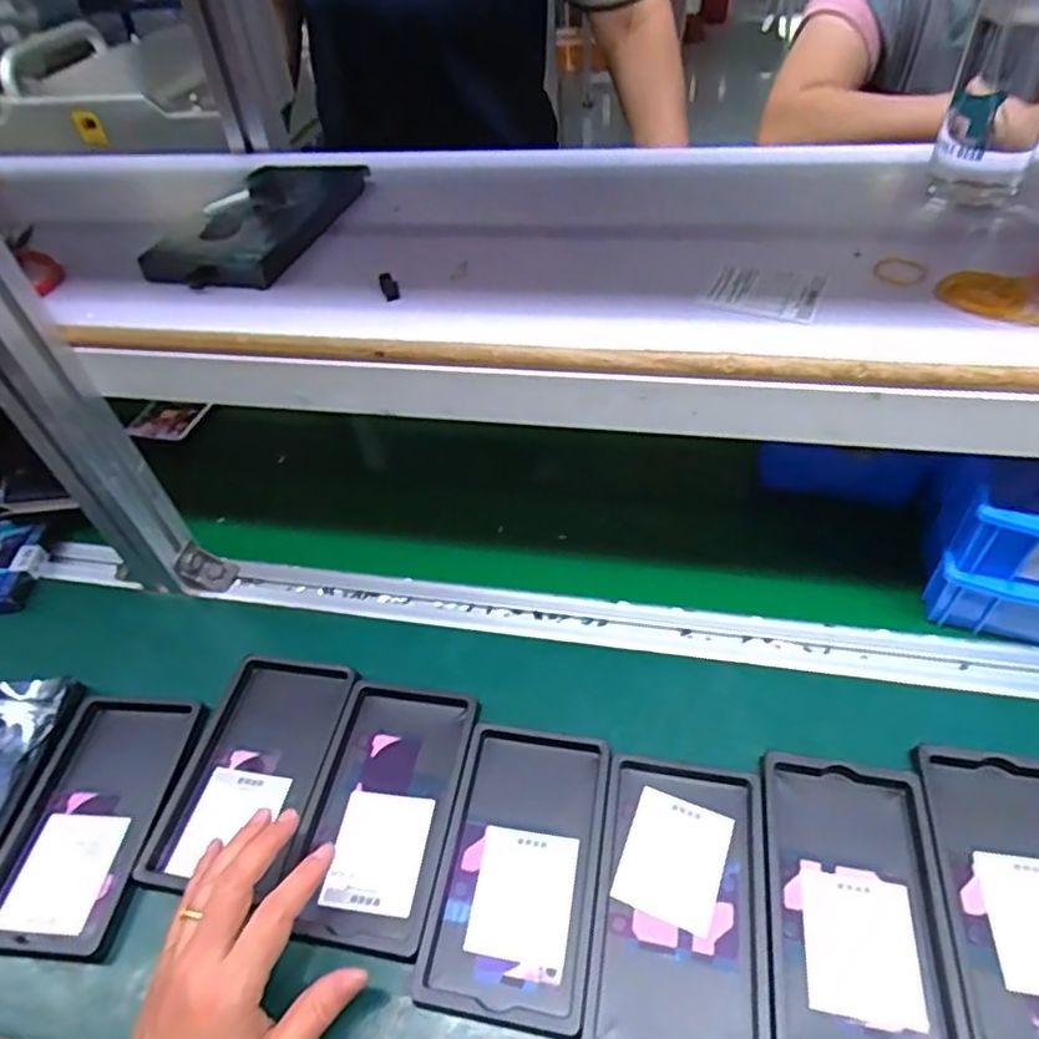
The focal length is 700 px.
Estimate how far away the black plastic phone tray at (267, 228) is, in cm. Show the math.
Edges: (140, 269), (369, 171)
True size ≈ 18.5 cm
Size in pixels = √((369 - 140)² + (269 - 171)²) = 249 px
Depth = focal length · true size / size in pixels = 700 · 18.5 / 249 = 52.0 cm
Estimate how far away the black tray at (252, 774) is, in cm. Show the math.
Edges: (297, 662), (181, 891)
True size ≈ 17.3 cm
Size in pixels = √((297 - 181)² + (891 - 662)²) = 257 px
Depth = focal length · true size / size in pixels = 700 · 17.3 / 257 = 47.1 cm
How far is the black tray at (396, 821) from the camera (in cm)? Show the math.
Edges: (412, 690), (347, 949)
True size ≈ 17.2 cm
Size in pixels = √((412 - 347)² + (949 - 690)²) = 267 px
Depth = focal length · true size / size in pixels = 700 · 17.2 / 267 = 45.1 cm
